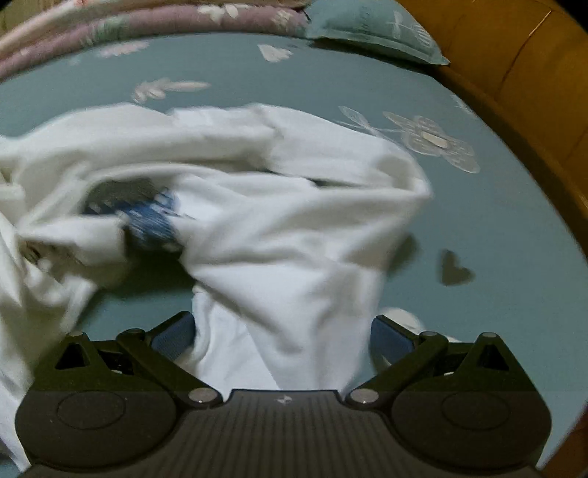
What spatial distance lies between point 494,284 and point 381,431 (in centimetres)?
23.1

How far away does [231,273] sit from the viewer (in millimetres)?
120

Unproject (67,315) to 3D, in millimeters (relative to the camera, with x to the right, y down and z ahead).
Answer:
(-127, 37, 118)

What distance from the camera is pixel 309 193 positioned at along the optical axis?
126 millimetres

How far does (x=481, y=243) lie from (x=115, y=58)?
73.3 cm

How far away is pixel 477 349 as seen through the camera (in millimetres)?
67

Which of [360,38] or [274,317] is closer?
[274,317]

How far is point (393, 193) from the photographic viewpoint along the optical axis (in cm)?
13.6

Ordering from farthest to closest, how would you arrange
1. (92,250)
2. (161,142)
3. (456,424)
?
(161,142), (92,250), (456,424)

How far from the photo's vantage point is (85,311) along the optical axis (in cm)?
13.0

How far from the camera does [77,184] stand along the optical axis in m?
0.11

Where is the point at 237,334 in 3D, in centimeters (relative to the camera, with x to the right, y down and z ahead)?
(-2.2, 3.8, 12.1)

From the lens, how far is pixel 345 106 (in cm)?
33.9

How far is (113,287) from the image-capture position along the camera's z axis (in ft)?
0.47

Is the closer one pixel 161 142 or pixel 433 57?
pixel 161 142

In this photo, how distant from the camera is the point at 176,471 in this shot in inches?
1.26

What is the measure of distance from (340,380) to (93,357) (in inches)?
4.10

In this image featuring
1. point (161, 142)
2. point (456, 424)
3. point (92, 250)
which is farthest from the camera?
point (161, 142)

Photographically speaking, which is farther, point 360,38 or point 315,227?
point 360,38

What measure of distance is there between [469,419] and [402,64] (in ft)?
3.00

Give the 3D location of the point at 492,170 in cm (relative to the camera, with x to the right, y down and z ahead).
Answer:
(33.3, -13.0, 33.1)

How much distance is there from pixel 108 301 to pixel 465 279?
0.865 ft
